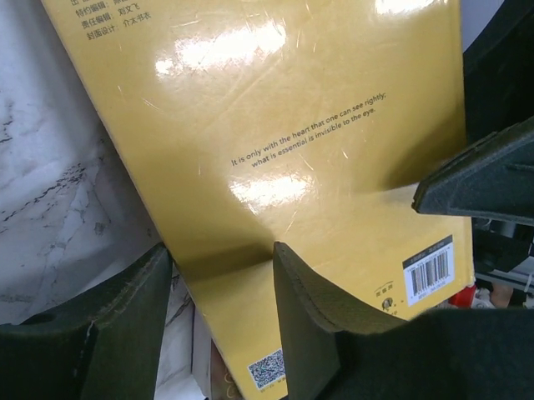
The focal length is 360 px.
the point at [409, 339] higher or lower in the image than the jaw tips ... Lower.
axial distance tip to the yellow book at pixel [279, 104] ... 3.1 centimetres.
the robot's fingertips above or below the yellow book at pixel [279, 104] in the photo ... Below.
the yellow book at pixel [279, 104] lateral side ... Right.
